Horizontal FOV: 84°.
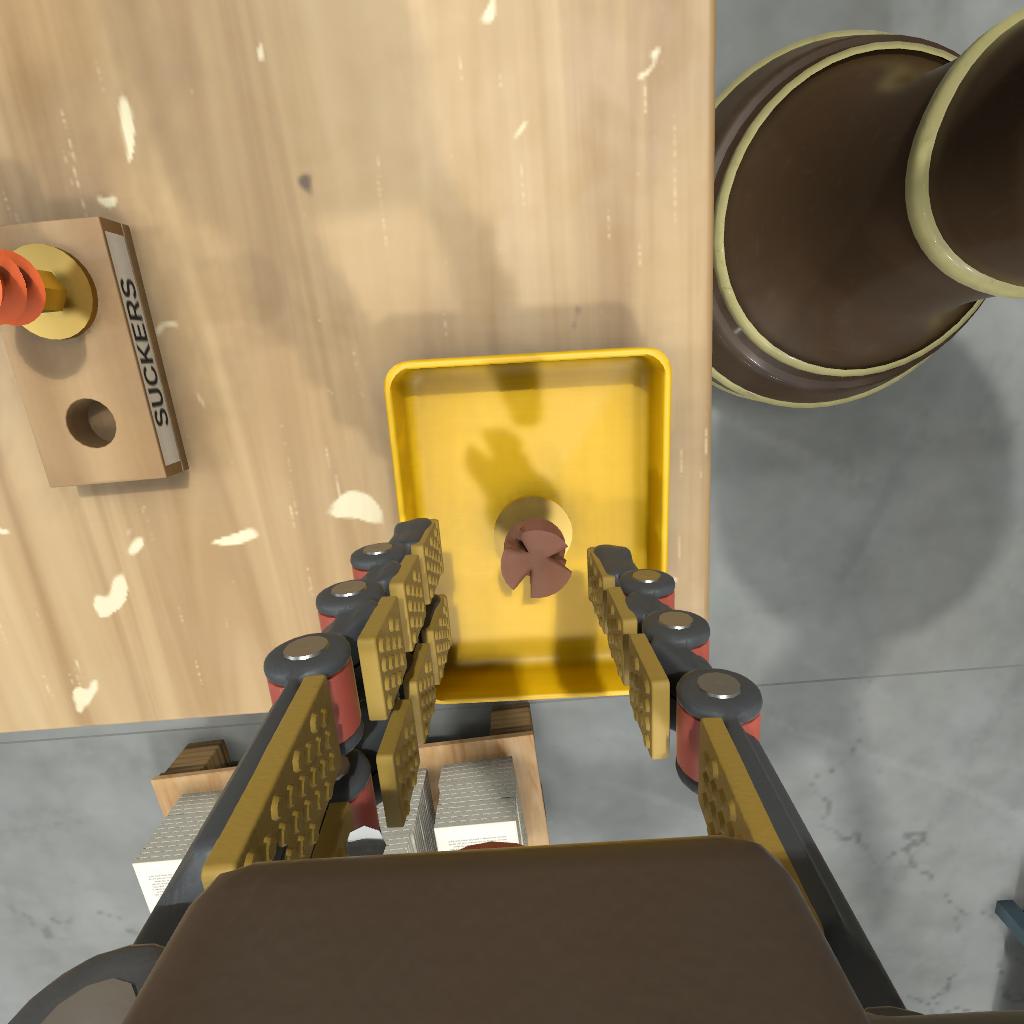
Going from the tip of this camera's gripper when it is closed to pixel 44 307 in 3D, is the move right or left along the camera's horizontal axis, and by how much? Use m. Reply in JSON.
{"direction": "left", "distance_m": 0.173}

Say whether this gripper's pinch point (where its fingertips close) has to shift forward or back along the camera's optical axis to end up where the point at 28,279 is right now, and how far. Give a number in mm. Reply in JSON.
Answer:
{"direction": "forward", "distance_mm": 30}

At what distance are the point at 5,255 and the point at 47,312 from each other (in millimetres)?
31

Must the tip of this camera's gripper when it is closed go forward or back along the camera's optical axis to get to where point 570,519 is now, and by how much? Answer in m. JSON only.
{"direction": "forward", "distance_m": 0.093}

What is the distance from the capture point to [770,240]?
767 mm

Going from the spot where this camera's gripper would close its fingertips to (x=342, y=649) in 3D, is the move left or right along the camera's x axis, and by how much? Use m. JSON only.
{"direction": "left", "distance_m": 0.032}

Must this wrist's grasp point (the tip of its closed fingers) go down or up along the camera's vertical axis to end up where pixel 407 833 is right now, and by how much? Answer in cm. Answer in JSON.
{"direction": "down", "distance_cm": 54.4}

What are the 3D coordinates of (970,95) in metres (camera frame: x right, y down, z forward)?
(0.392, -0.356, 0.487)

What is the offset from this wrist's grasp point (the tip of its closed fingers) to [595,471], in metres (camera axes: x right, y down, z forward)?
(0.036, -0.045, 0.087)

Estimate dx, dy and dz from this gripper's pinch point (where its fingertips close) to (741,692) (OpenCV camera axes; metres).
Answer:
(0.040, 0.005, -0.064)

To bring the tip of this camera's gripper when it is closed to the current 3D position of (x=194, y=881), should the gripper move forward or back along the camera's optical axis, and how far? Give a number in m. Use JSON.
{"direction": "back", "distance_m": 0.105}

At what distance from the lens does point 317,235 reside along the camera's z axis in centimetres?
23.0

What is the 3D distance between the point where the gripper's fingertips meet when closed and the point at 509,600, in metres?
0.105

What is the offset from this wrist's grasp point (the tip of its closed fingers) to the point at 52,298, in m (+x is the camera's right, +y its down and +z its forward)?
(-0.171, -0.106, 0.044)

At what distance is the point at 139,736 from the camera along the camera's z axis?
1304 mm

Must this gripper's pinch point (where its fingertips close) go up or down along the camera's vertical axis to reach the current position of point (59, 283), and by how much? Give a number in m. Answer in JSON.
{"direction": "up", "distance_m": 0.113}

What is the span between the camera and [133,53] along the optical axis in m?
0.213

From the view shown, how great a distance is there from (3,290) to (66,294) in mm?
33

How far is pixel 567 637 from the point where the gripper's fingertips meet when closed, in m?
0.117
